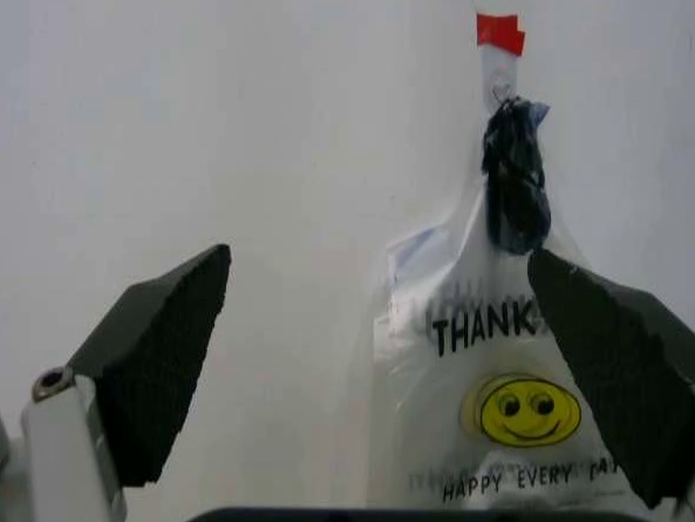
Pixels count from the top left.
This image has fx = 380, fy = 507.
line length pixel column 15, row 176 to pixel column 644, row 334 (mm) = 458
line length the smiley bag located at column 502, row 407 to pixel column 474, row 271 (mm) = 126
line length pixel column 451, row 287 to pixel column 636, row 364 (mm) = 322
